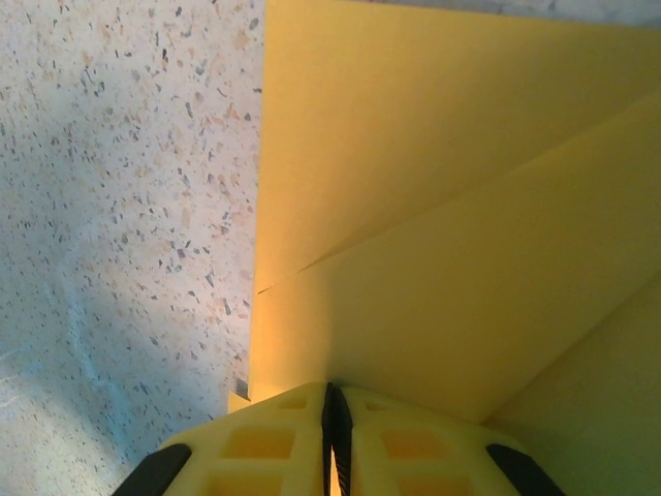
Input: What depth does the camera see pixel (389,132) at? Reply in plain English.
Output: Somewhere near 0.066 metres.
Input: Which one is less deep in the scene, pixel (605,206) or pixel (112,354)? Reply in plain English.
Output: Pretty sure it's pixel (605,206).
Input: What's the additional depth of pixel (119,228) compared with pixel (245,96)? Reply in plain English.
Output: My estimate is 0.044 metres.
Input: depth of pixel (183,442)
Reply in plain English.
Output: Looks like 0.063 metres.
Input: What's the camera's distance to pixel (343,39)? Reply in plain English.
Output: Close to 0.067 metres.
